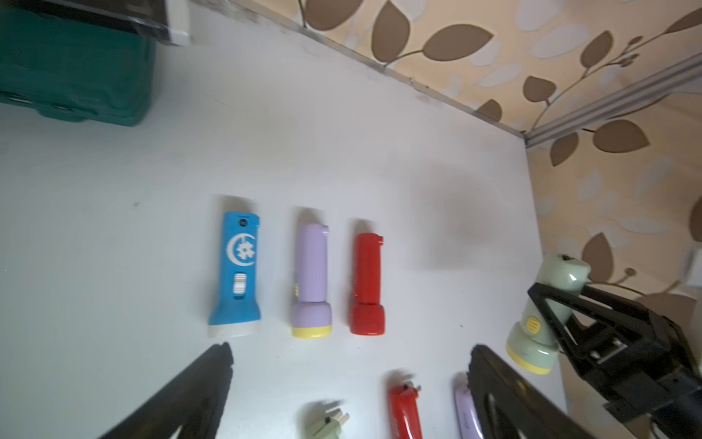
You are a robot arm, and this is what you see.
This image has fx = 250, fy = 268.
So how far away from us is the spot at pixel x=162, y=145 in this picture? No need to be exact. Reply in plain English.
26 centimeters or so.

how far away is the spot at pixel x=466, y=248 from the camera in this shot
No need to be exact. Reply in plain English.
The spot at pixel x=466, y=248 sits about 47 centimeters away.

Could you estimate how far the spot at pixel x=86, y=205 is from the camera? No need to be exact. Reply in plain English.
Close to 22 centimeters.

